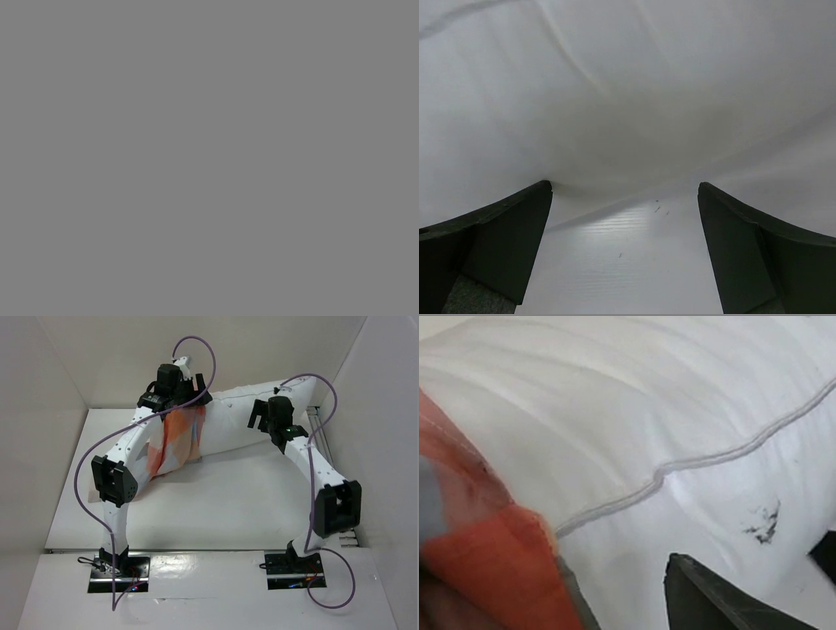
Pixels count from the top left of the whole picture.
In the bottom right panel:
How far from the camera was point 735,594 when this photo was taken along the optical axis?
0.364ft

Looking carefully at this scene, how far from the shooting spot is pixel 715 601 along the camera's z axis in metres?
0.11

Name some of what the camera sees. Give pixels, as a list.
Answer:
- pillow (737, 375)

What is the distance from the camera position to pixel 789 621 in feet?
0.32

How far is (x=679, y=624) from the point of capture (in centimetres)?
13.4

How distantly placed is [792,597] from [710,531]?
0.43 metres

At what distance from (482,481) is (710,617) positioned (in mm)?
60

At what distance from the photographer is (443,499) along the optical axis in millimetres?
126

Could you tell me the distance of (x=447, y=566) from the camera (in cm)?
13.0

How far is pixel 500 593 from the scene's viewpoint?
13.1 centimetres

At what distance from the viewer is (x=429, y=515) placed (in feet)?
0.42

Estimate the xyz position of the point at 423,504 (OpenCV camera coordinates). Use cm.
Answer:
(-5.0, 0.8, 12.6)

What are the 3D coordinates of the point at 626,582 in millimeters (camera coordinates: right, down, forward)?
(-1, 32, 157)
